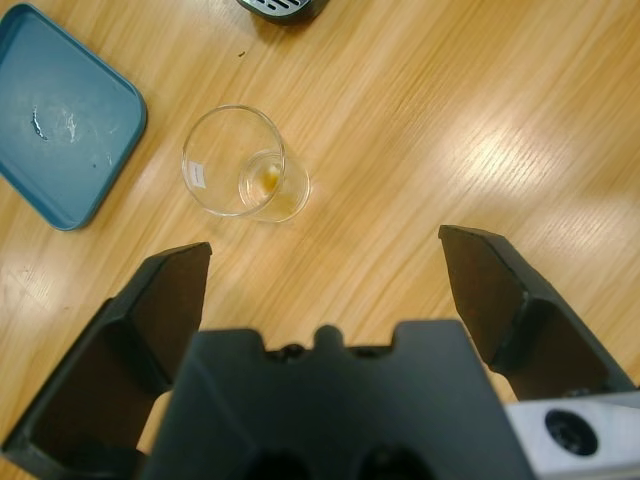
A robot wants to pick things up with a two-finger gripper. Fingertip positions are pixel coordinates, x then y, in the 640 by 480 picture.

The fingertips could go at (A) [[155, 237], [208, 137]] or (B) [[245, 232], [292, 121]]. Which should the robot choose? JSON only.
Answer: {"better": "B", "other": "finger_hits_object"}

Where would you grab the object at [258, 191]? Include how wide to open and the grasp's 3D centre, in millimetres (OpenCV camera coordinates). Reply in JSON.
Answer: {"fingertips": [[246, 225], [291, 136]], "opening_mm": 90, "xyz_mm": [-54, -71, 271]}

